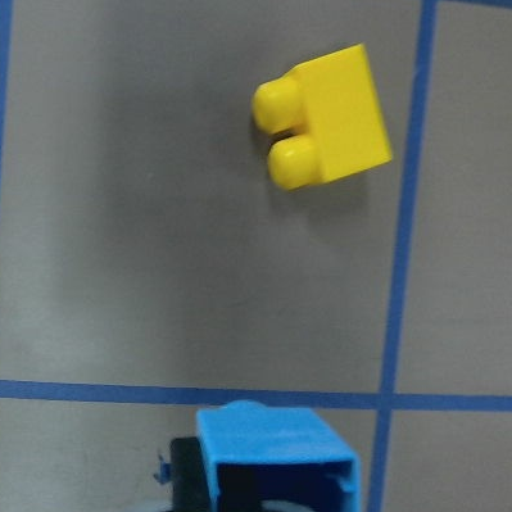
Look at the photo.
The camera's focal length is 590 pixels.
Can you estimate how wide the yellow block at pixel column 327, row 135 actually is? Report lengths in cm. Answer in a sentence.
To grasp the yellow block at pixel column 327, row 135, the gripper must open about 6.0 cm.
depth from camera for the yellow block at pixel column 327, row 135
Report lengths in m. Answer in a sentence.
Measured from the camera, the yellow block at pixel column 327, row 135 is 0.310 m away.
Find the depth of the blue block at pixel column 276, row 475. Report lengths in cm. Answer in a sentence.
The camera is separated from the blue block at pixel column 276, row 475 by 13.5 cm.
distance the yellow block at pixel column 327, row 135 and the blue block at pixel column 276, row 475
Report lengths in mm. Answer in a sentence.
The direct distance between the yellow block at pixel column 327, row 135 and the blue block at pixel column 276, row 475 works out to 217 mm.
